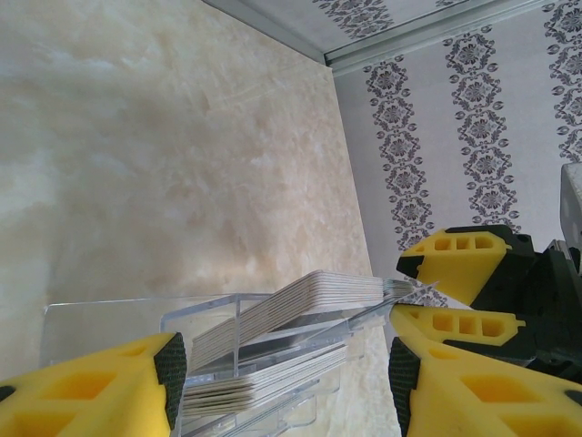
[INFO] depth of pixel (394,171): 654 millimeters
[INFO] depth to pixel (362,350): 516 millimeters
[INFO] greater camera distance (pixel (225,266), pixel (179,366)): pixel (225,266)
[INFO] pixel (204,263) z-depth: 241 millimeters
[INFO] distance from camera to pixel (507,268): 215 millimeters
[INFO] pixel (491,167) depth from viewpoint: 587 millimeters
